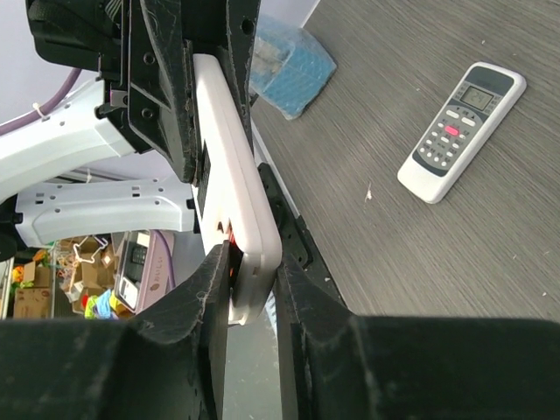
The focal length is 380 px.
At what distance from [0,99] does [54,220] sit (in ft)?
1.131

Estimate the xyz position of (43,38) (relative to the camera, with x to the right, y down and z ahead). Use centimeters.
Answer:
(-16.3, -11.8, 25.1)

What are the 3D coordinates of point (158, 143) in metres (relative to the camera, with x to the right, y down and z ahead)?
(-0.064, -0.035, 0.196)

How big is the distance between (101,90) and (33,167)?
10.1 cm

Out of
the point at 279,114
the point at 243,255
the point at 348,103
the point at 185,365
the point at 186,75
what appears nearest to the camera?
the point at 185,365

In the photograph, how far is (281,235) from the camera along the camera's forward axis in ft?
1.777

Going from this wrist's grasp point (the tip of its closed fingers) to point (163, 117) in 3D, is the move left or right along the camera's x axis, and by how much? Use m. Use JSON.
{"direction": "left", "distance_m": 0.051}

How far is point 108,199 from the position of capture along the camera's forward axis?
42.9 cm

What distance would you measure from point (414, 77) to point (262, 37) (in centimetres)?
19.3

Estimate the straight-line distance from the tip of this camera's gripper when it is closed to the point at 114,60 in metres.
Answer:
0.215

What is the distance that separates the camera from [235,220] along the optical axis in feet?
0.410

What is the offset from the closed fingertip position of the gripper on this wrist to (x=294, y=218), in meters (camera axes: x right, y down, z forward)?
(0.030, -0.006, 0.390)

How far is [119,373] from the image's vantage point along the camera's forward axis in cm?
3.1

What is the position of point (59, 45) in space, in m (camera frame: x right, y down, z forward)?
(-0.156, -0.116, 0.258)

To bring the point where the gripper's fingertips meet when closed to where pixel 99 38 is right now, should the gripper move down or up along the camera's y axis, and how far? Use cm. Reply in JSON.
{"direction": "up", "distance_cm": 13.8}

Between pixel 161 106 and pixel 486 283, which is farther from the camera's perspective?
pixel 486 283

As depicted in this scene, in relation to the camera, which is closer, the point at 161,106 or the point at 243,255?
the point at 243,255

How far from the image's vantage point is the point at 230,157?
0.140 m

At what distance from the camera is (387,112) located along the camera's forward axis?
1.475ft

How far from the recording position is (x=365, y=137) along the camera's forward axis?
0.469 metres

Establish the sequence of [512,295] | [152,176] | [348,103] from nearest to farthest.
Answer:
[512,295], [348,103], [152,176]

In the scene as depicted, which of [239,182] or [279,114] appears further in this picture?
[279,114]

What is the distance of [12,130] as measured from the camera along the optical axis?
33.7 centimetres

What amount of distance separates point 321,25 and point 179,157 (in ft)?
1.609

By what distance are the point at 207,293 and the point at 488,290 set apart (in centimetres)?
31.3

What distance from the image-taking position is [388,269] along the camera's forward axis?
0.411 meters

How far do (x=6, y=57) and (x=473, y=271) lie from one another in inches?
27.44
